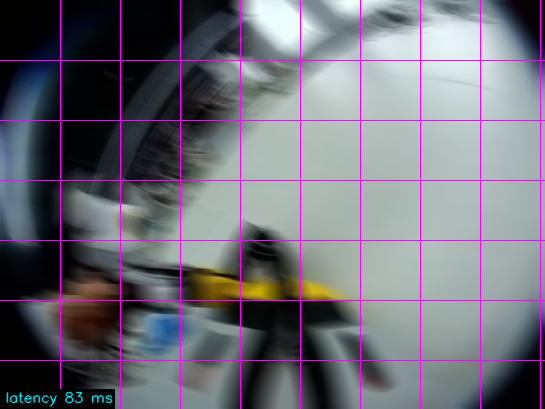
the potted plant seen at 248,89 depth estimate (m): 2.99
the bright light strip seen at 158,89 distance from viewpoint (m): 2.62
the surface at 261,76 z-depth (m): 4.95
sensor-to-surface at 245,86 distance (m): 2.98
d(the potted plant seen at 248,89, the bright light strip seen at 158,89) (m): 2.01
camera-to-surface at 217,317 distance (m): 0.17
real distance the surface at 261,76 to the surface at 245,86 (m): 2.71
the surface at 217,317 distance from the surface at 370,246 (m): 0.19
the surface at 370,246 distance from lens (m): 0.11
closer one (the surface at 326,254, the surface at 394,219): surface at 394,219
